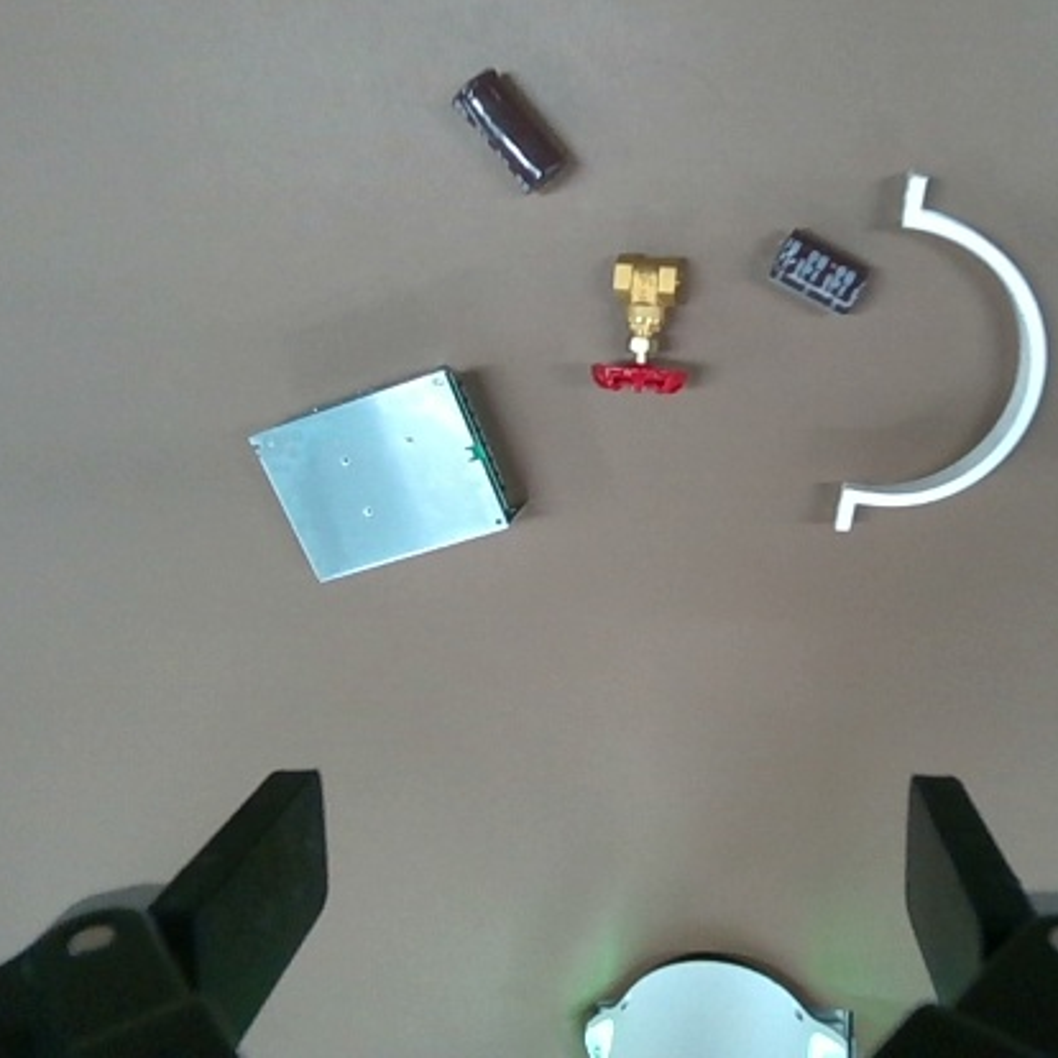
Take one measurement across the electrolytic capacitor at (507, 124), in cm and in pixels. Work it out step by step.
Actual size ≈ 6.4 cm
Edges: (471, 80), (552, 178)
Size in the image = √((552 - 471)² + (178 - 80)²) = 127 px
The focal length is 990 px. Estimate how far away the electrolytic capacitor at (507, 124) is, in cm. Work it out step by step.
Distance from the camera = focal length · actual size / size in the image = 990 · 6.4 / 127 = 49.9 cm
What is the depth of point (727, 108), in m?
0.52
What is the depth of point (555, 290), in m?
0.56
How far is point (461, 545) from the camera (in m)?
0.62
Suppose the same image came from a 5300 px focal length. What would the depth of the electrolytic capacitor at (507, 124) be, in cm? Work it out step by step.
Distance from the camera = focal length · actual size / size in the image = 5300 · 6.4 / 127 = 267.1 cm
